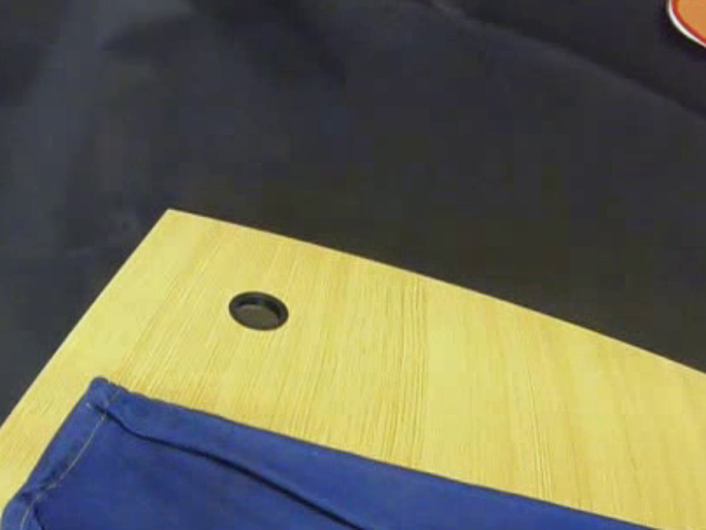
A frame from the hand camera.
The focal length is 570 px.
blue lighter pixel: Not in frame
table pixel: (458,380)
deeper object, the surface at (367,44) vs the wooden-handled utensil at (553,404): Not in this picture
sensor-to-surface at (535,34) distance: 33.1 centimeters
